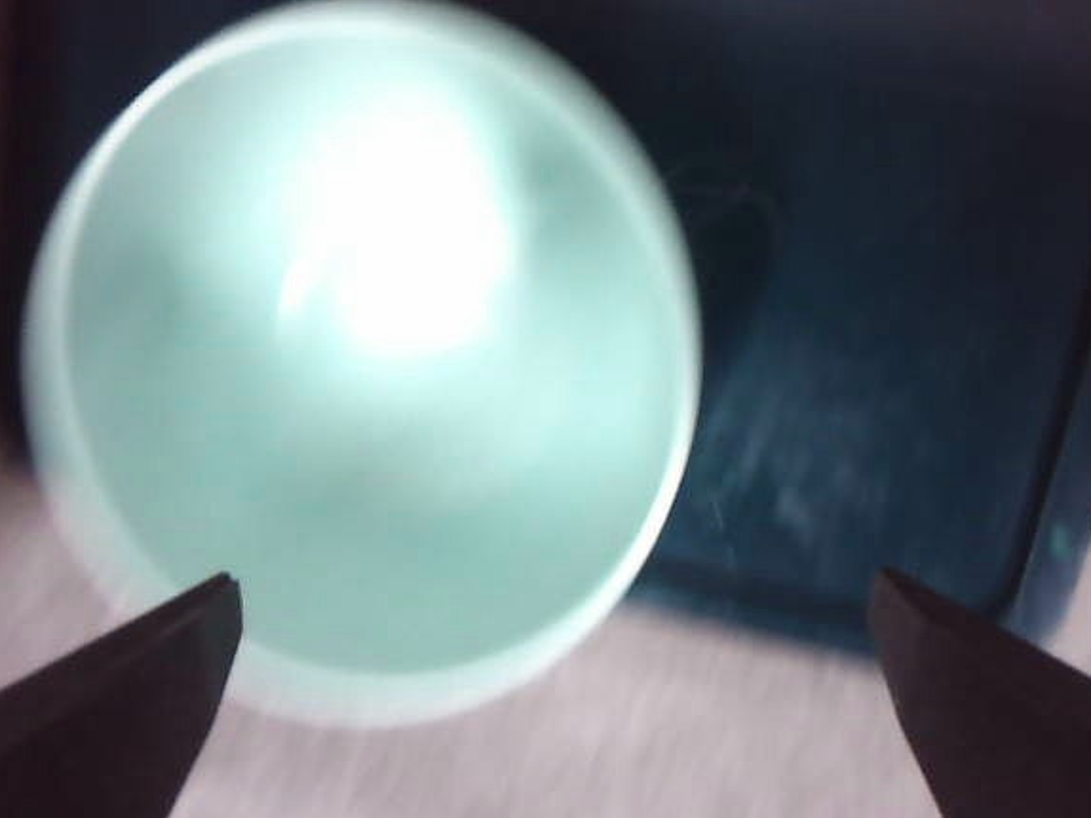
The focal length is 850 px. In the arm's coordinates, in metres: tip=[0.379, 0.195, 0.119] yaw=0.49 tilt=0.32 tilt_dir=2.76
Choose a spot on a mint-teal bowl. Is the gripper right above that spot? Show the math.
Mint-teal bowl: at (360, 349)
Where the gripper would land: (600, 529)
Gap right in the image ≈ -0.062 m
Gap up in the image ≈ 0.028 m
Image right, in the arm's axes = (cos(yaw), sin(yaw)) = (cos(0.49), sin(0.49)) = (0.882, 0.471)
Image up, in the arm's axes = (-sin(yaw), cos(yaw)) = (-0.471, 0.882)
Move = gap right · image right + gap up · image up = -0.062 · (0.882, 0.471) + 0.028 · (-0.471, 0.882) = (-0.068, -0.005) m
New position = tip + move = (0.379, 0.195) + (-0.068, -0.005) = (0.311, 0.190) m
Distance to move = √((-0.068)² + (-0.005)²) = 0.068 m
Lined up (within 0.02 m)? 0.068 ≥ 0.02, so no
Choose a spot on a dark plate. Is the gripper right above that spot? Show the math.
Dark plate: at (882, 320)
Where the gripper would land: (600, 529)
Gap right in the image ≈ 0.055 m
Gap up in the image ≈ 0.037 m
Image right, in the arm's axes = (cos(yaw), sin(yaw)) = (cos(0.49), sin(0.49)) = (0.882, 0.471)
Image up, in the arm's axes = (-sin(yaw), cos(yaw)) = (-0.471, 0.882)
Move = gap right · image right + gap up · image up = 0.055 · (0.882, 0.471) + 0.037 · (-0.471, 0.882) = (0.031, 0.059) m
New position = tip + move = (0.379, 0.195) + (0.031, 0.059) = (0.410, 0.254) m
Distance to move = √(0.031² + 0.059²) = 0.067 m
Lined up (within 0.02 m)? 0.067 ≥ 0.02, so no
